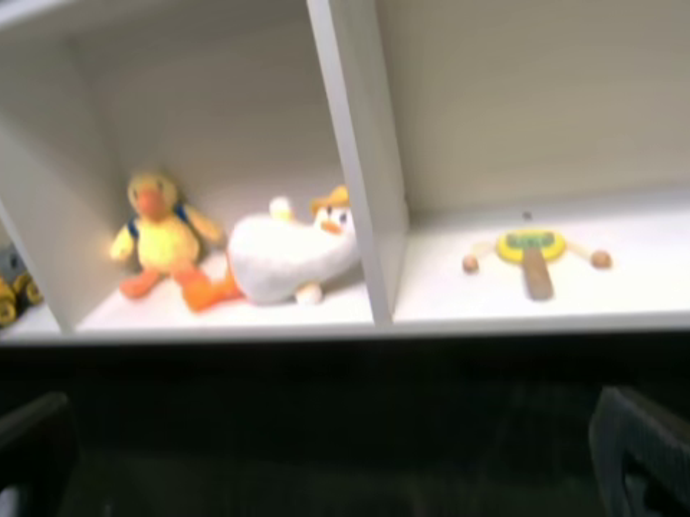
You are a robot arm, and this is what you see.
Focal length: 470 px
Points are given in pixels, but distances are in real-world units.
Prompt: What's the as-the-crow-flies distance from pixel (235, 63) to pixel (344, 39)?
Response: 19.7 cm

Prompt: How far is pixel (247, 358) from pixel (88, 269)?
Response: 19.3 cm

Prompt: I'd like the distance from the camera to pixel (555, 50).
Response: 42.9 cm

Prompt: what's the real distance pixel (567, 368) to pixel (0, 151)
Response: 51.2 cm

Prompt: What's the depth of pixel (567, 368) in this frame?
Response: 40.2 cm

Prompt: Which is nearer to the camera, would you say: pixel (247, 358) or pixel (344, 39)?
Response: pixel (344, 39)

Prompt: pixel (0, 151) further than 69 cm from cam
Response: no

Prompt: what depth is pixel (88, 269) at
Response: 47.0 cm

